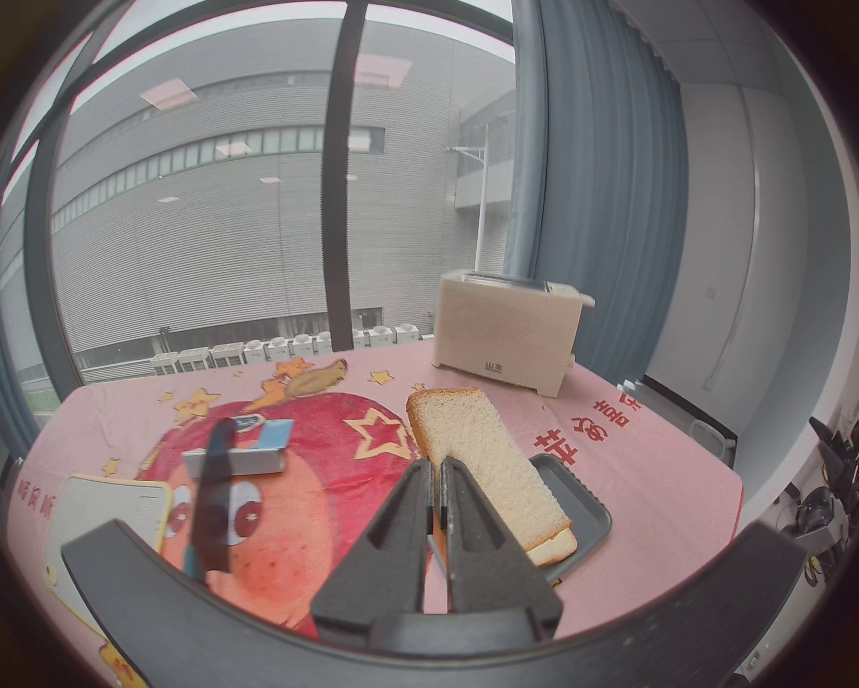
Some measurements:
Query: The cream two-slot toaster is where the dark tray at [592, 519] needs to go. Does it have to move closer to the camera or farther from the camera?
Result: Farther.
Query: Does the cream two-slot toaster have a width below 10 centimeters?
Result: No.
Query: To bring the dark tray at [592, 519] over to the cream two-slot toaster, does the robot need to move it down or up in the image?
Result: Up.
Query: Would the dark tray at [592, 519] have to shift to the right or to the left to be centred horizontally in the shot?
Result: Left.
